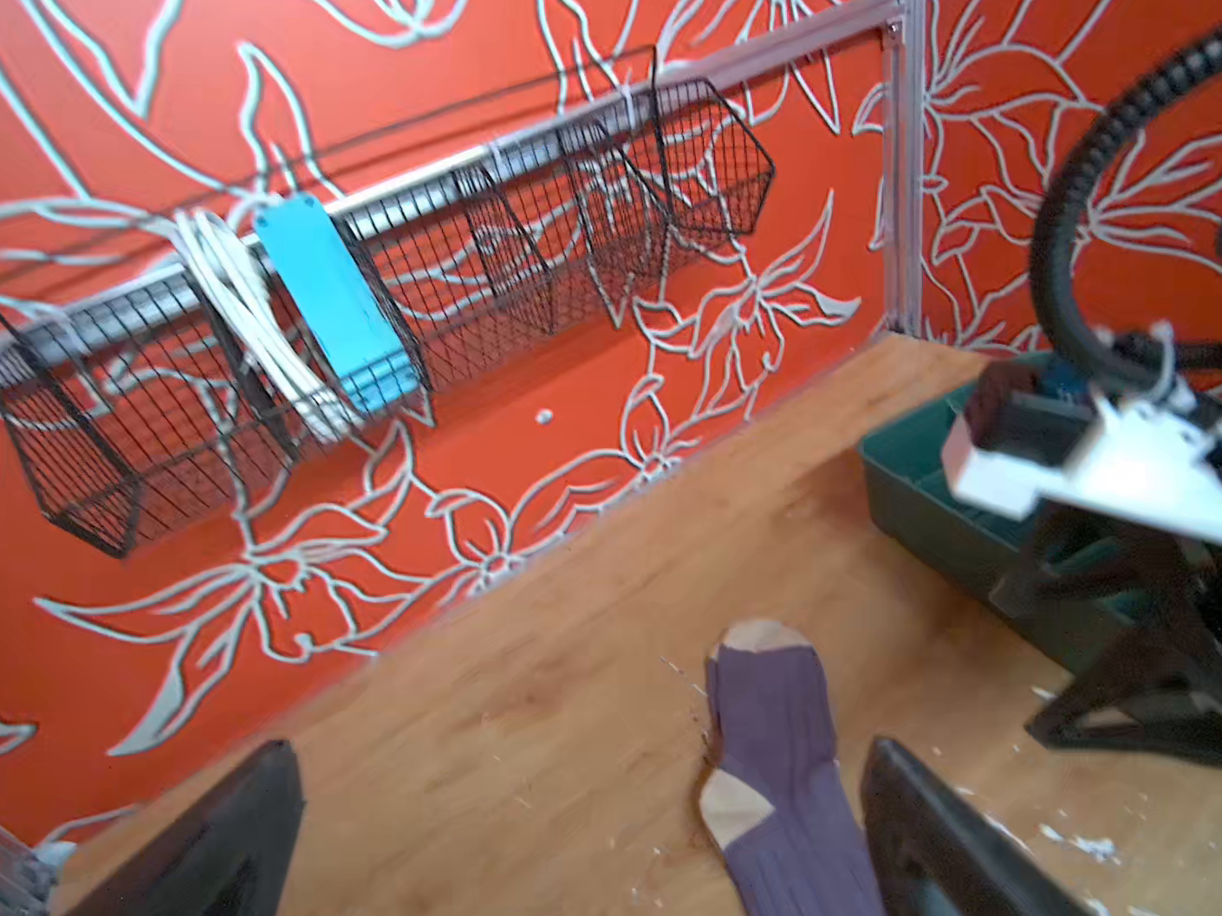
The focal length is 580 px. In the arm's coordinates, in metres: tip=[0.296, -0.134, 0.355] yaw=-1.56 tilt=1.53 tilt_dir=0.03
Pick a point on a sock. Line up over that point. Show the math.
Sock: at (779, 821)
Where the gripper would land: below the picture
Error right in the picture ≈ 0.044 m
Error up in the picture ≈ 0.161 m
Picture right, in the arm's axes = (cos(yaw), sin(yaw)) = (cos(-1.56), sin(-1.56)) = (0.011, -1.000)
Picture up, in the arm's axes = (-sin(yaw), cos(yaw)) = (1.000, 0.011)
Move = error right × picture right + error up × picture up = 0.044 × (0.011, -1.000) + 0.161 × (1.000, 0.011) = (0.161, -0.042) m
Goal = tip + move = (0.296, -0.134) + (0.161, -0.042) = (0.457, -0.176) m
Length of the move = √(0.161² + (-0.042)²) = 0.166 m
Lined up before the move (within 0.02 m)? 0.166 ≥ 0.02, so no
